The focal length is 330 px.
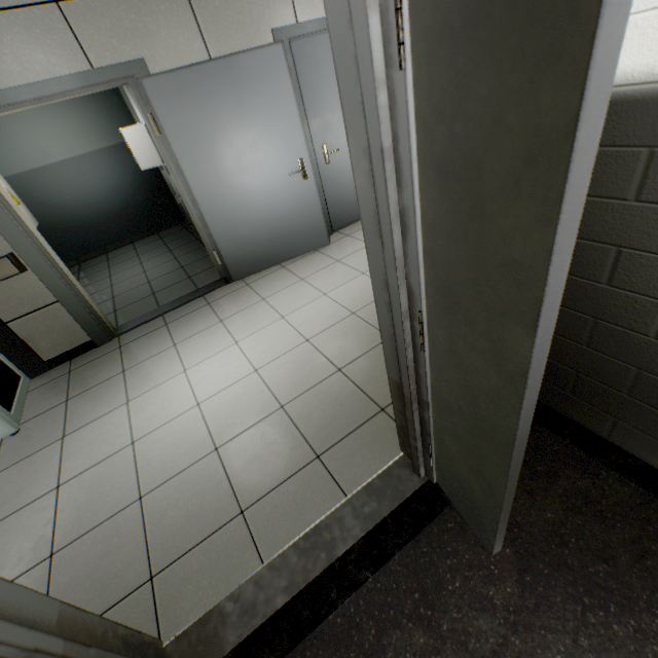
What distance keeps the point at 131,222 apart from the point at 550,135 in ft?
24.6

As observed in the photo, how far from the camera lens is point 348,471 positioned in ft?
6.04

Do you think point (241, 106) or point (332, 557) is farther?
point (241, 106)

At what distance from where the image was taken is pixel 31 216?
16.7ft

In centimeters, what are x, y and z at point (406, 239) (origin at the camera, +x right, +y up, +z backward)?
(22, 25, -92)

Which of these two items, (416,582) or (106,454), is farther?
(106,454)

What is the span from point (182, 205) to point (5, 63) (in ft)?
11.8

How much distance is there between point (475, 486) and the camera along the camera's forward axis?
125 centimetres

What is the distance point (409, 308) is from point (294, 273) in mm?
2954

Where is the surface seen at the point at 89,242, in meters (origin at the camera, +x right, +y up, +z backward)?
(-4.52, 1.64, -6.21)

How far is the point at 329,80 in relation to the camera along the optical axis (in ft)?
12.2

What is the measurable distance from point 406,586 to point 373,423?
831mm

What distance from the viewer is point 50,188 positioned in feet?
18.4

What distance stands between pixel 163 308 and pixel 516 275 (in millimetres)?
3992

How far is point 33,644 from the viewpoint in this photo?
0.86 metres

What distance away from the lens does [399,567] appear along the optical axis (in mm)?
1444

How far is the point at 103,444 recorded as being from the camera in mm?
2430

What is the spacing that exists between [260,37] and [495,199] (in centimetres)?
382

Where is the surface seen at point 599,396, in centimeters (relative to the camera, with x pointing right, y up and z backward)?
(130, -32, -158)

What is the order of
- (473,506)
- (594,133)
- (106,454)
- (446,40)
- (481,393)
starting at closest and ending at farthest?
(594,133)
(446,40)
(481,393)
(473,506)
(106,454)

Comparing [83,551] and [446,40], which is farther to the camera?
[83,551]

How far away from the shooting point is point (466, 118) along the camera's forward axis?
0.60 m

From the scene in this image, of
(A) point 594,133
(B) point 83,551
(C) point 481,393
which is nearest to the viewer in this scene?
(A) point 594,133
